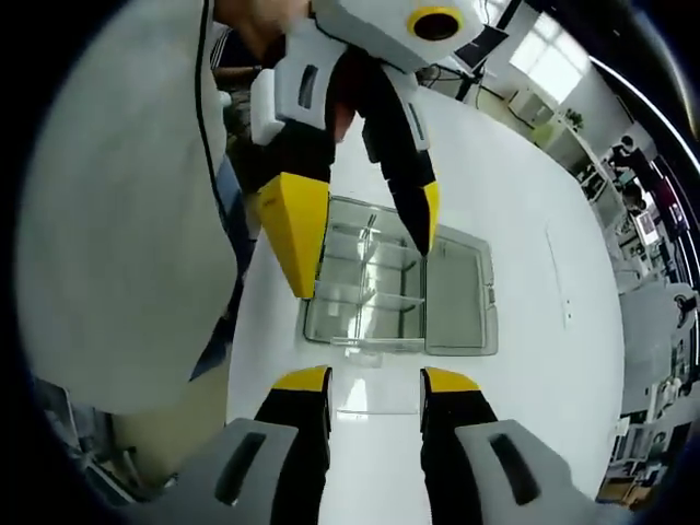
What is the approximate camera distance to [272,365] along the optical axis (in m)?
0.212

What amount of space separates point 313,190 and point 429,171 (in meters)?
0.093

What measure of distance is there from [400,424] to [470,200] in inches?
14.94

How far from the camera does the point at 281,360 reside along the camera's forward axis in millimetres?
216

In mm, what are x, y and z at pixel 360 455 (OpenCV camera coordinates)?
(-9, 209, 192)

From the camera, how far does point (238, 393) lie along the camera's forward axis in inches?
7.45

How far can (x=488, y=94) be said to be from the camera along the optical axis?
2.933 metres

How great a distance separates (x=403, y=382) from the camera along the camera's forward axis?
0.238 m

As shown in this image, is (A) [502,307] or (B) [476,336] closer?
(B) [476,336]

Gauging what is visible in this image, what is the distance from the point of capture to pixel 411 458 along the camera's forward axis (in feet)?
0.658

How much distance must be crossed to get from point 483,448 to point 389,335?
21.5cm

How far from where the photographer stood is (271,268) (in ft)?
0.826

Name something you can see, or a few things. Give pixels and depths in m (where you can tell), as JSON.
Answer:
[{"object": "dual guide fixture", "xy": [364, 286]}, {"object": "white table", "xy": [514, 175], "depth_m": 0.492}, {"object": "divider", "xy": [366, 393], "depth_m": 0.225}]

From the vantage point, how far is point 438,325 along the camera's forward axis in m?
0.255

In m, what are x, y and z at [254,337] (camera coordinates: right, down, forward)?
(-0.123, 0.076, 0.218)

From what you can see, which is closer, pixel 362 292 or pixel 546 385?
pixel 362 292

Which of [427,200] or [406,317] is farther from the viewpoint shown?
[406,317]

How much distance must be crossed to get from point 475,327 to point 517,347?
11.1 centimetres
